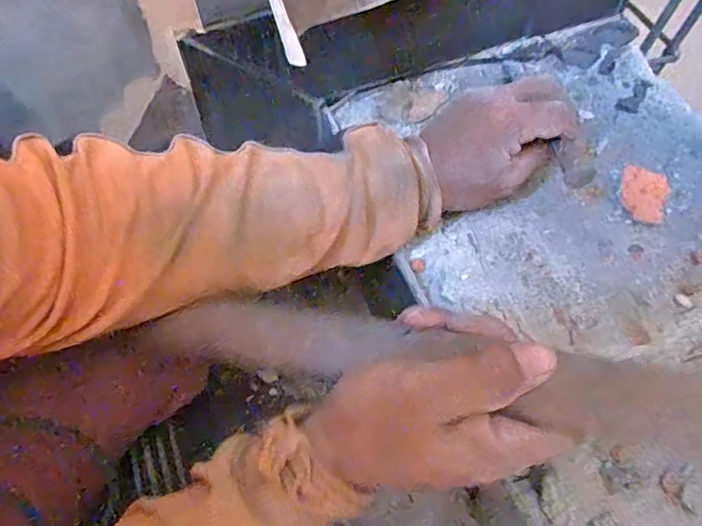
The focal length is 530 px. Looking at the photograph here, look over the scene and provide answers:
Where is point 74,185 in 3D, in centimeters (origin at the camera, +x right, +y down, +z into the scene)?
(-14.2, -4.0, 27.3)

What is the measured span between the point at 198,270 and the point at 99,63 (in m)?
0.149

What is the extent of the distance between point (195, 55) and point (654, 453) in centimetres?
38.7

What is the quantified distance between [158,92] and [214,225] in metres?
0.123

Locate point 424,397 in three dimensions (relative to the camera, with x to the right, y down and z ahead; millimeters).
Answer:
(30, 56, 220)

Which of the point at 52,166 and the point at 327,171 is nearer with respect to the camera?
the point at 52,166

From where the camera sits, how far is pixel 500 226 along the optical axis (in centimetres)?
40.0

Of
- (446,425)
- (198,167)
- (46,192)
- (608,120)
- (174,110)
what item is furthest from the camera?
(608,120)

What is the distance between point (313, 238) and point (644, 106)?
31.3 centimetres

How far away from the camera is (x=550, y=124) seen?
34.3cm

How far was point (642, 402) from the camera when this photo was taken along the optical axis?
0.341 m

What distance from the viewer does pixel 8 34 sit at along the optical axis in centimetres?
30.2

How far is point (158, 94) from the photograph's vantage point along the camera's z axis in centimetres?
37.0

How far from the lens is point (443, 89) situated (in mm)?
456

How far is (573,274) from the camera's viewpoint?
383 millimetres

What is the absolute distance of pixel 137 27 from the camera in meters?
0.328

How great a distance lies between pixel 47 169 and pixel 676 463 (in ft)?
1.290

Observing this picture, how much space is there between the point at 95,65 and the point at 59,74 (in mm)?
22

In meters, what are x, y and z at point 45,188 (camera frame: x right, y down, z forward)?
(-0.152, -0.037, 0.265)

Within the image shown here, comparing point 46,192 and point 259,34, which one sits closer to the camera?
point 46,192

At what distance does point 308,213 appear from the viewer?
0.339 metres

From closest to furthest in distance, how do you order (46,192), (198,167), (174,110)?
(46,192)
(198,167)
(174,110)
